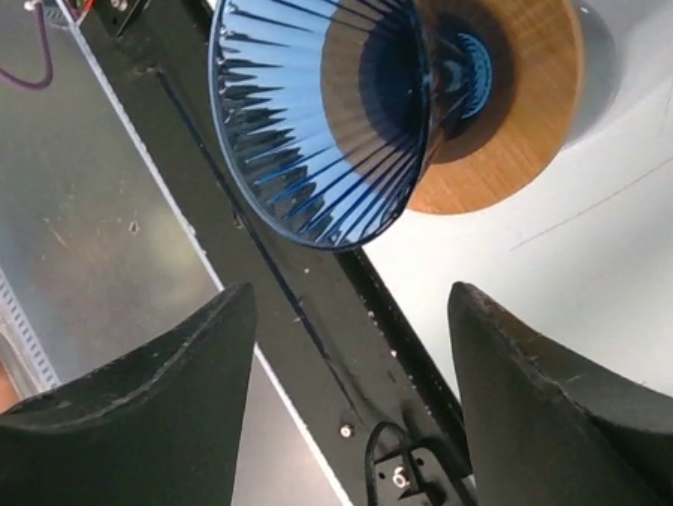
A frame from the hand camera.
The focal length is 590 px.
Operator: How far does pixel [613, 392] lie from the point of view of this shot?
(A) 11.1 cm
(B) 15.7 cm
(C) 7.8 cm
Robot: (C)
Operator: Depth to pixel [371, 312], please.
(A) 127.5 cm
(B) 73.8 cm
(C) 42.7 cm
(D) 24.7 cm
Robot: (C)
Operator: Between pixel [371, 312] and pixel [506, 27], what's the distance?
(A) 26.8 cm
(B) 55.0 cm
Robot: (A)
